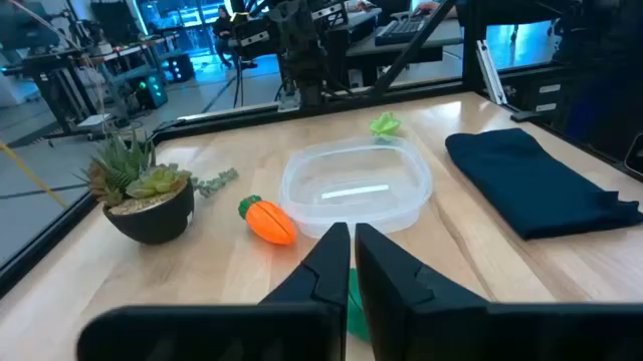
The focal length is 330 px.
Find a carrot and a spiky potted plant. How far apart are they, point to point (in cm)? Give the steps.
Carrot: at (264, 216), depth ~ 35.8 cm
Spiky potted plant: at (144, 190), depth ~ 37.4 cm
Difference in the image plane ~ 14.6 cm
Depth difference = 37.4 - 35.8 = 1.6 cm
Total distance = sqrt(difference in the image plane**2 + depth difference**2) = sqrt(14.6**2 + 1.6**2) = 14.7 cm
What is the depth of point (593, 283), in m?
0.259
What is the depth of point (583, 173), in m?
0.386
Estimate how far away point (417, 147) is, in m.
0.524
